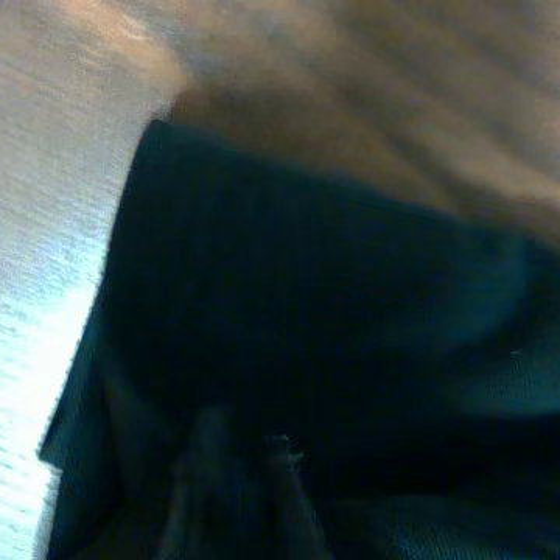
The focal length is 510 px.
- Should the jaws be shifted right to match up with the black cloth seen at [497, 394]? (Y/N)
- Y
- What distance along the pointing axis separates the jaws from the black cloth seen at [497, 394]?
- 4.4 cm
